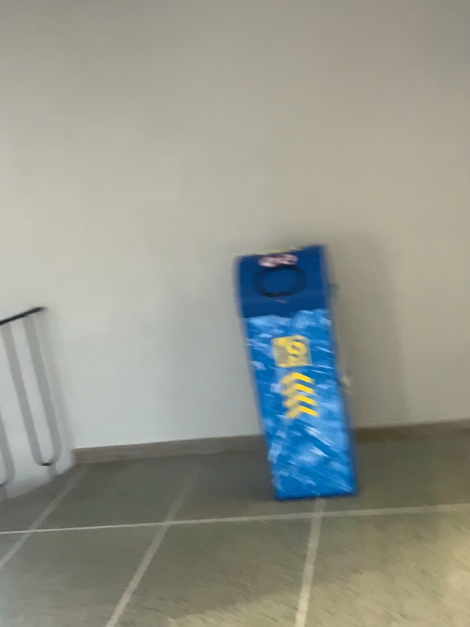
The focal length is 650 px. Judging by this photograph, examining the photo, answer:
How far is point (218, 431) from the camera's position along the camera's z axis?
3.52 meters

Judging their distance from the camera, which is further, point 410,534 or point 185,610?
point 410,534

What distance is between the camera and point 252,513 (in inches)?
112

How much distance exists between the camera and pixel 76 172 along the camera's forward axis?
131 inches

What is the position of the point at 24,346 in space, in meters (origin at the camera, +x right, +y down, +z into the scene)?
(-1.17, 0.18, 3.66)

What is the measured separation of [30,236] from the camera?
3.47 metres

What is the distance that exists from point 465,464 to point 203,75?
216 cm

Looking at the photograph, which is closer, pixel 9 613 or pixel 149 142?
pixel 9 613

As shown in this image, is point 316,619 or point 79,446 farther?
point 79,446

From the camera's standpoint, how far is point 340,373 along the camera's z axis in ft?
10.8

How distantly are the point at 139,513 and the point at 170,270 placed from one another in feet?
3.90

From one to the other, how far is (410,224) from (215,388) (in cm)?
131

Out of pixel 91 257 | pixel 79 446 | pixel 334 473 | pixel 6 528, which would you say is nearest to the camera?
pixel 334 473

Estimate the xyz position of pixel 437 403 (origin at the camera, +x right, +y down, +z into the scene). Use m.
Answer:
(1.01, 0.45, 3.20)

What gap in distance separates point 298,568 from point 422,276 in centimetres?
144

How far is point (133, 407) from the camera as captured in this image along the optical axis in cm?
360

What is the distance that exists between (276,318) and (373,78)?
1177 mm

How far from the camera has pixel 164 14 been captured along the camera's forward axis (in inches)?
118

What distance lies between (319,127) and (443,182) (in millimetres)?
624

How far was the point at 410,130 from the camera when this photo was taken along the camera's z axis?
289cm

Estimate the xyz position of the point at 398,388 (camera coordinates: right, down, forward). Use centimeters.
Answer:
(82, 38, 323)

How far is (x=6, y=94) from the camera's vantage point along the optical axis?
3284 mm

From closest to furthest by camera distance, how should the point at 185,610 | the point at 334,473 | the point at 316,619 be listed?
1. the point at 316,619
2. the point at 185,610
3. the point at 334,473
